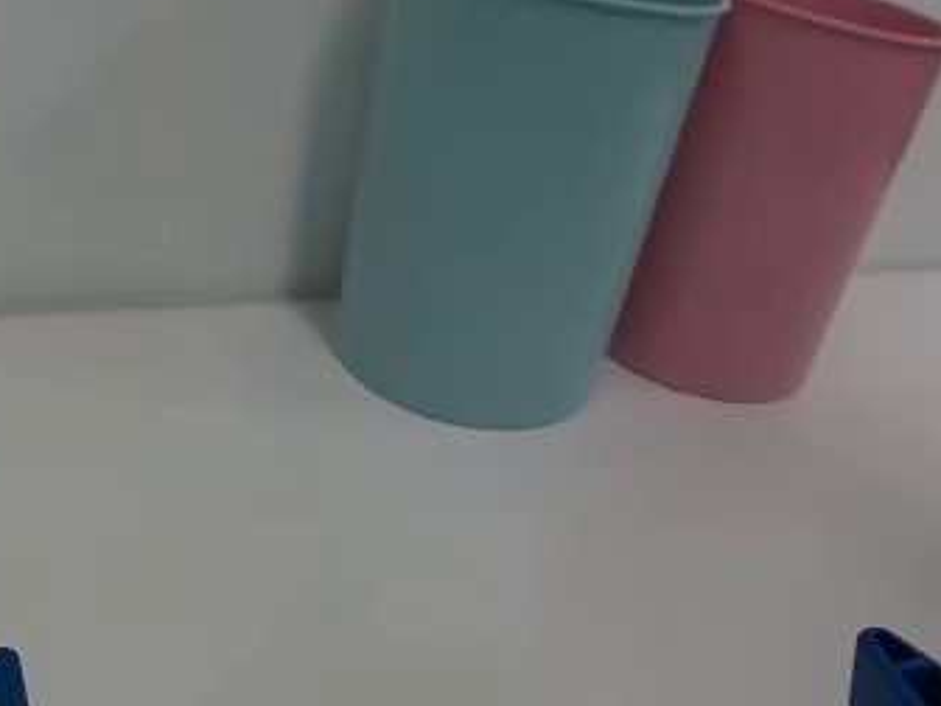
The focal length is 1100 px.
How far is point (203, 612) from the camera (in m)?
0.41
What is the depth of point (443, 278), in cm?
52.9
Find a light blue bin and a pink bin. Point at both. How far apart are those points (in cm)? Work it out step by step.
Light blue bin: at (522, 135), depth ≈ 48.9 cm
Pink bin: at (791, 135), depth ≈ 56.7 cm
Offset across the image ≈ 14.5 cm
Depth offset = 56.7 - 48.9 = 7.8 cm
Straight-line distance = sqrt(offset across the image^2 + depth offset^2) = sqrt(14.5^2 + 7.8^2) = 16.5 cm
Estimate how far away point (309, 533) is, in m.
0.47
